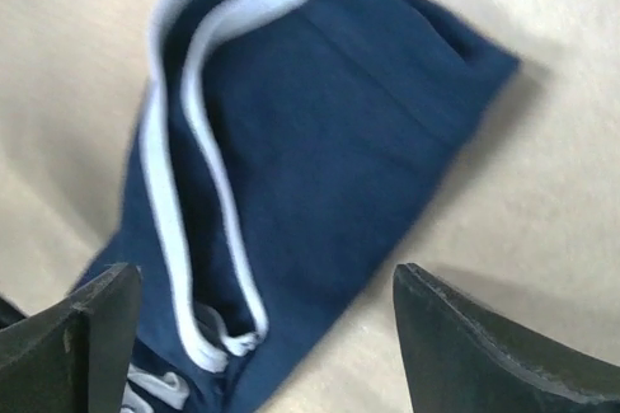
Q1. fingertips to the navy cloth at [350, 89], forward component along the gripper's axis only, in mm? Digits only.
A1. 38

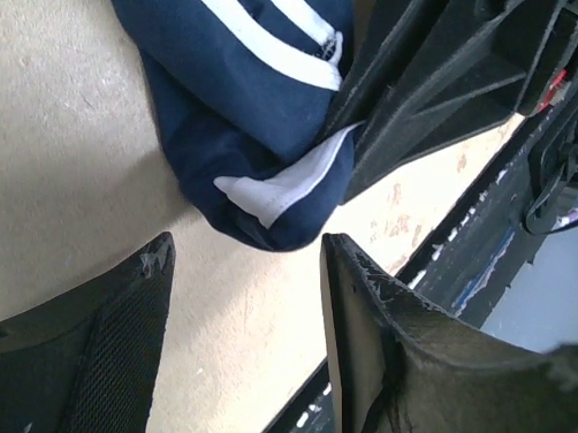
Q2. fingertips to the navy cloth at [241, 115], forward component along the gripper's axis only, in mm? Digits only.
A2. 25

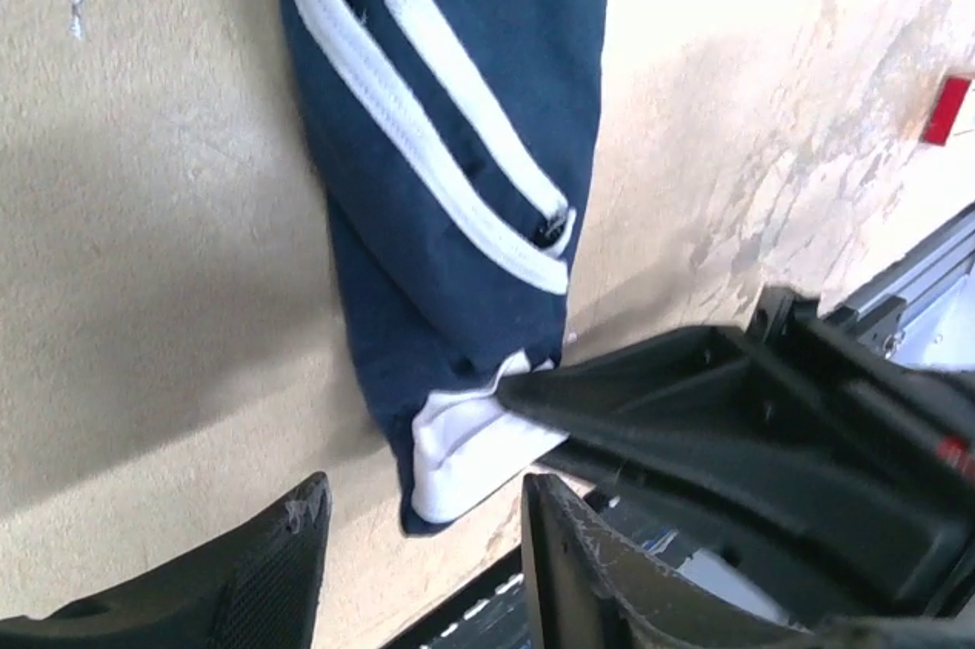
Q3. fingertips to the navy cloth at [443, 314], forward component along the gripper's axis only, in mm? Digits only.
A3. 40

